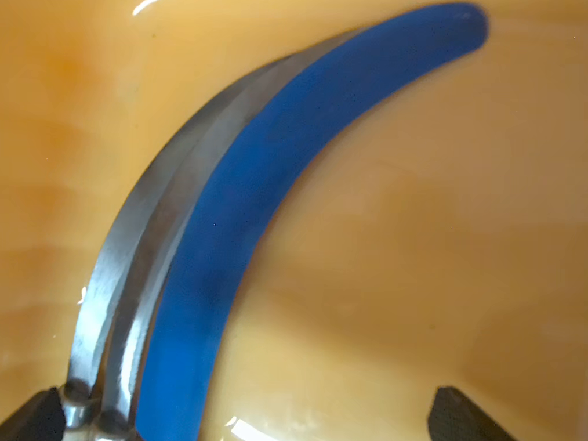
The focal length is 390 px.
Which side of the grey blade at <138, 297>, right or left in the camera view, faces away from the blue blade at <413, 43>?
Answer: left
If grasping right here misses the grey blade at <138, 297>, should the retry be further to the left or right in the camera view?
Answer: left
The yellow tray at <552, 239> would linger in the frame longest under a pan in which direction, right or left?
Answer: right
